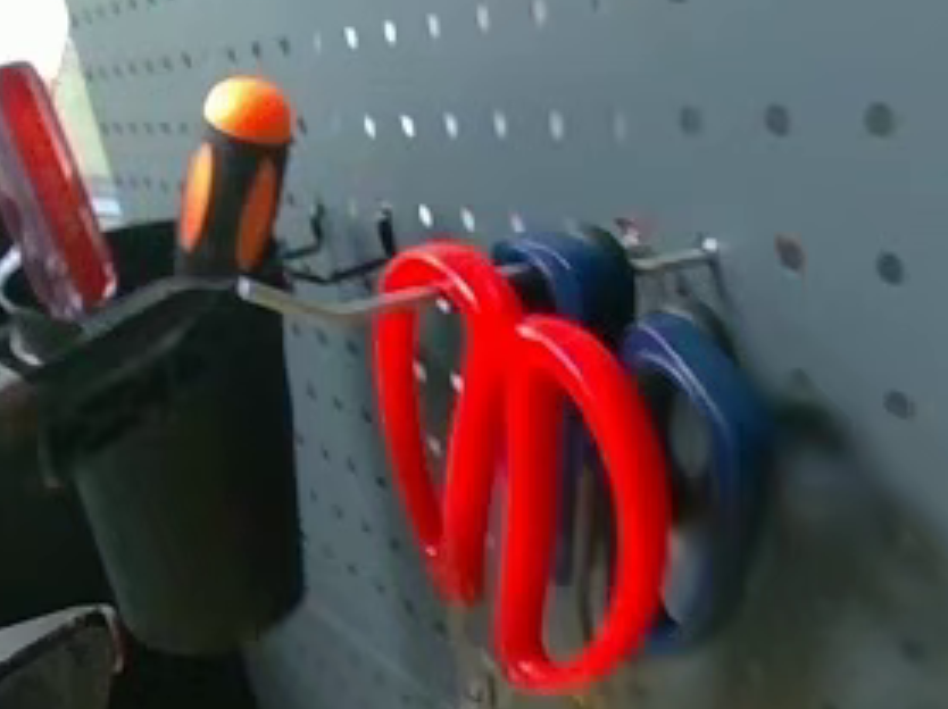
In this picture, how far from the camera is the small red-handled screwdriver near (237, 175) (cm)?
33.6 cm
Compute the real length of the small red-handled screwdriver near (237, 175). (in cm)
5.0 cm
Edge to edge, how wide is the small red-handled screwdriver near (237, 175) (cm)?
2.4 cm
